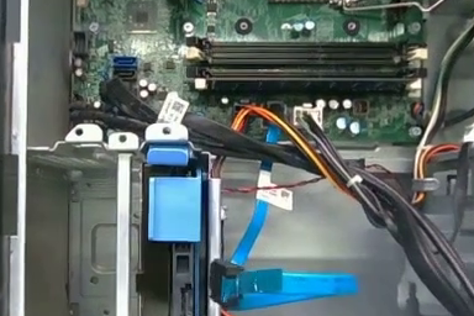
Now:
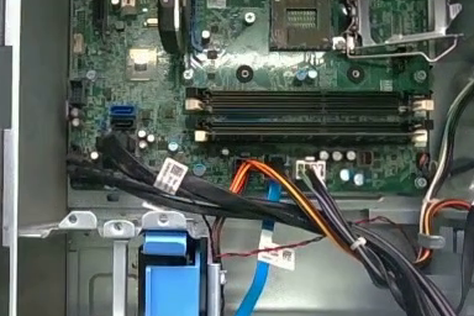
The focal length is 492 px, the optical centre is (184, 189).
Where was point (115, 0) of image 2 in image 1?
out of view
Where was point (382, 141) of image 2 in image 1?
[377, 89]
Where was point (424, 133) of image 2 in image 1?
[418, 81]
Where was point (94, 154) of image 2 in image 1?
[97, 104]
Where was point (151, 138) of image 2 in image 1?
[152, 88]
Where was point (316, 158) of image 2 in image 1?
[313, 105]
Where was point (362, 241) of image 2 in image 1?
[358, 178]
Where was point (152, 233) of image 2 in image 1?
[155, 146]
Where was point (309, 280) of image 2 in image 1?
[307, 230]
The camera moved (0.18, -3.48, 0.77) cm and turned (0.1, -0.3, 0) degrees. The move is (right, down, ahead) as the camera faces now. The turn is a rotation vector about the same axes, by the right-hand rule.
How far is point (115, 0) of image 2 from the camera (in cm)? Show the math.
In image 1: out of view, so can't triangulate
Depth: about 32.7 cm
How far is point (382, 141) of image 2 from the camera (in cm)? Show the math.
In image 1: (377, 89)
Lens distortion: small
With the camera's turn undone = (377, 89) rotated by (-0.1, 0.3, 0) degrees = (380, 90)
Disparity in y = 90 - 141 = -51 px
Pixels from centre = 90 - 189 = -99 px
Depth = (focal length * move down - pixels from centre * move ahead) / disparity = (492 * (-3.48) - (-99) * 0.77) / (-51) = (-1712.16 - (-76.23)) / (-51) = -1635.93 / (-51) = 32.1 cm
